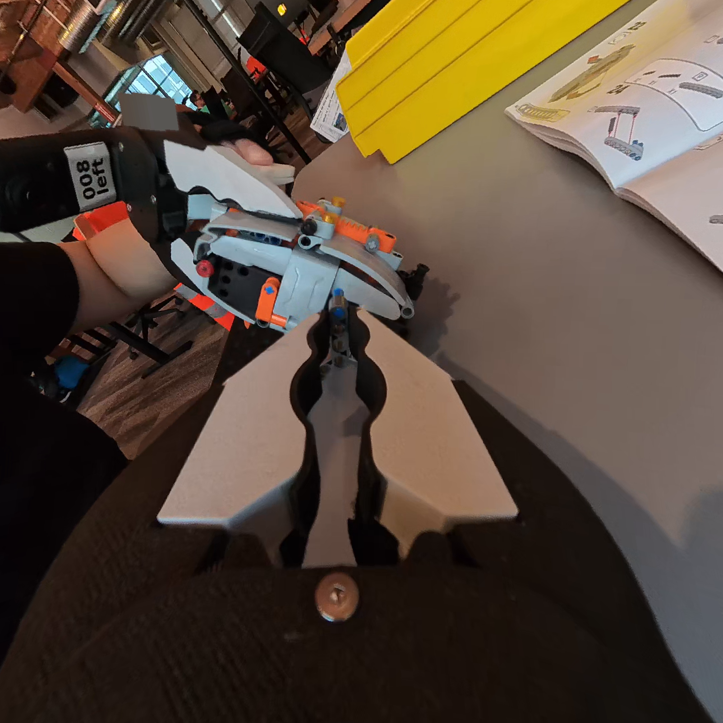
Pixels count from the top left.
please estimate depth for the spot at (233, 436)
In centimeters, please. The camera sees the spot at (233, 436) at a depth of 8.0cm.
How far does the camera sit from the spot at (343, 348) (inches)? The z-distance from the camera to the spot at (343, 348) is 6.0in.
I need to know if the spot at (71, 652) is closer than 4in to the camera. yep
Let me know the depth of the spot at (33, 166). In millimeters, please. Looking through the camera, the spot at (33, 166) is about 187mm away.
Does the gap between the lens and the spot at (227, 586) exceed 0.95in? yep
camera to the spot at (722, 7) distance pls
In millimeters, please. The depth of the spot at (722, 7) is 209mm.
